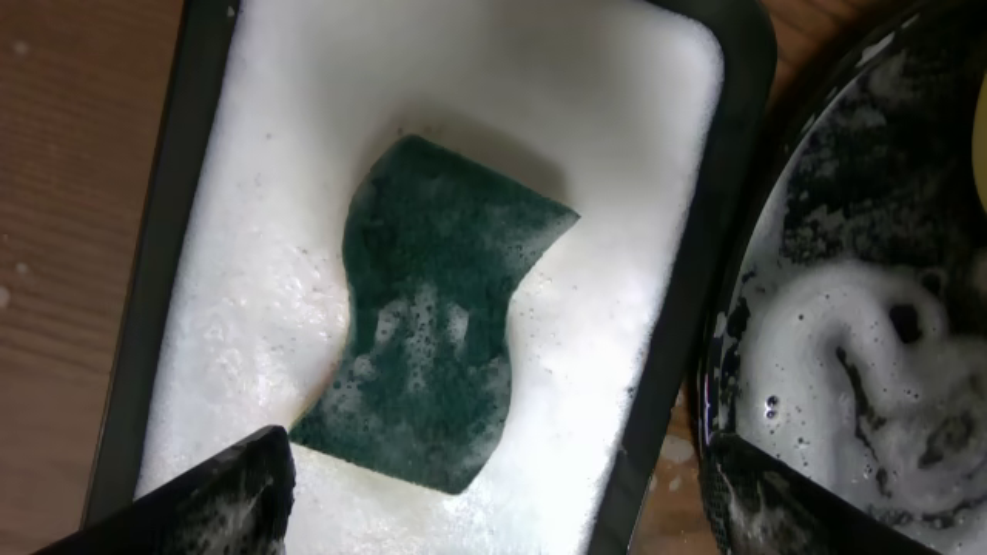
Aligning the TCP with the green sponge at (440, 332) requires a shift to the left.
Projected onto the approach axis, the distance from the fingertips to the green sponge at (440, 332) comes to 3 inches.
